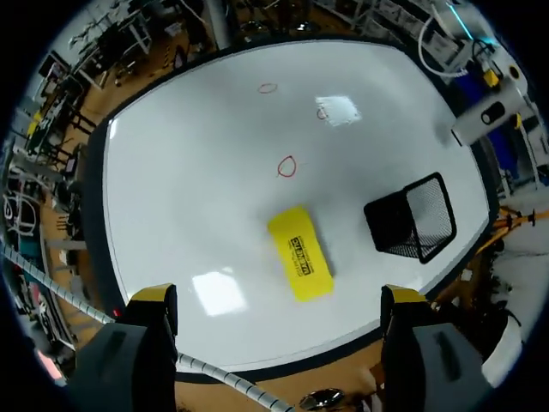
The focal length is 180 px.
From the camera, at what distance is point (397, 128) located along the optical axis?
10.08 inches

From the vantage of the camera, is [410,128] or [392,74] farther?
[392,74]

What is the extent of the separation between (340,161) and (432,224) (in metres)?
0.205

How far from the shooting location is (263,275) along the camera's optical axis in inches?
8.82

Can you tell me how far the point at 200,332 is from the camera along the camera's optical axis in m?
0.211

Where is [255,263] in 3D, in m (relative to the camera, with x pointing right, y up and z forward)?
(-0.031, -0.069, 0.226)

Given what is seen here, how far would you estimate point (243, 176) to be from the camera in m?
0.242

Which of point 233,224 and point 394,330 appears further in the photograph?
point 233,224

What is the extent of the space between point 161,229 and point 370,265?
310 mm

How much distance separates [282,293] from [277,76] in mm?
358

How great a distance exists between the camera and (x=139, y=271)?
22.2 cm

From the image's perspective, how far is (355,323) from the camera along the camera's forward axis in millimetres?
213

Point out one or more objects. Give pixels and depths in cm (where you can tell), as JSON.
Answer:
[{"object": "grey cylindrical probe", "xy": [480, 123]}, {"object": "black wire-mesh pen holder", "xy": [412, 217]}, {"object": "yellow rectangular block eraser", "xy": [300, 254], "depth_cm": 20.1}, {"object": "large flat whiteboard", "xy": [190, 172], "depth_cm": 24.3}]

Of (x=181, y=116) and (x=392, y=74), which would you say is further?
(x=392, y=74)

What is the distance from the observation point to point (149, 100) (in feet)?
0.876

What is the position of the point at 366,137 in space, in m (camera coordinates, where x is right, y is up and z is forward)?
(0.142, 0.117, 0.252)

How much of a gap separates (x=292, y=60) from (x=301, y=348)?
0.513 meters

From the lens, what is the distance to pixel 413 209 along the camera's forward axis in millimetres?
236
